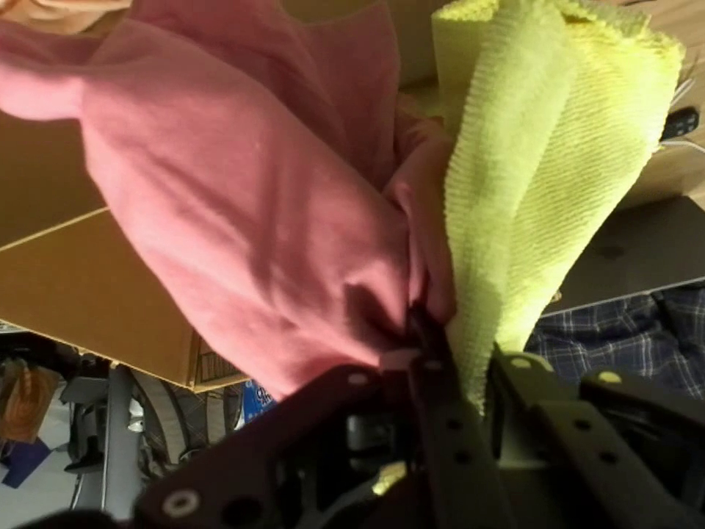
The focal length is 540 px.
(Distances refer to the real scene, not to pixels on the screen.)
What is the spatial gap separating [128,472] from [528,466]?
176.6 cm

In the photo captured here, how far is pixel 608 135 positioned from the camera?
0.508ft

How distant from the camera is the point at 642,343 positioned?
116.3cm

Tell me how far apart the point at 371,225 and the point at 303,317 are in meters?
0.032

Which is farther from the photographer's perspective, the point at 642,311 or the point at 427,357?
the point at 642,311

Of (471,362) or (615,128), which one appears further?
(615,128)

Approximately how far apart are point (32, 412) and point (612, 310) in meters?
2.663

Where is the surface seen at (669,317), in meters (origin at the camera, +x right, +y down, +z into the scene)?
(0.725, 0.122, 1.238)

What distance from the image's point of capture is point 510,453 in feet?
0.395

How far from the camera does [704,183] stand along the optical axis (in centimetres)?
88.5

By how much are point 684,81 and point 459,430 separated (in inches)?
29.56

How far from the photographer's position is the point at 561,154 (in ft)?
0.500

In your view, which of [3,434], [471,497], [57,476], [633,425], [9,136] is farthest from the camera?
[57,476]

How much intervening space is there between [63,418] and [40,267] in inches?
111.48

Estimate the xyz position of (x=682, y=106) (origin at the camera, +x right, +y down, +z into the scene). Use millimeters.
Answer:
(437, -210, 719)

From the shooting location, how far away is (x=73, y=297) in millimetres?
546

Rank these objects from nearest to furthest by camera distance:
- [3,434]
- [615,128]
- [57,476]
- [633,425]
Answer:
1. [633,425]
2. [615,128]
3. [3,434]
4. [57,476]

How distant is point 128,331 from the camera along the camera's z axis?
0.605 meters

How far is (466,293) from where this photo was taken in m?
0.134

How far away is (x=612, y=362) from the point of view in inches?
45.80

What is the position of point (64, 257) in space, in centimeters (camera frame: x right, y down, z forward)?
(-29.4, -0.7, 54.7)

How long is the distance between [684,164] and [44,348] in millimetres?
2851

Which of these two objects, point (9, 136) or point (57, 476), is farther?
point (57, 476)
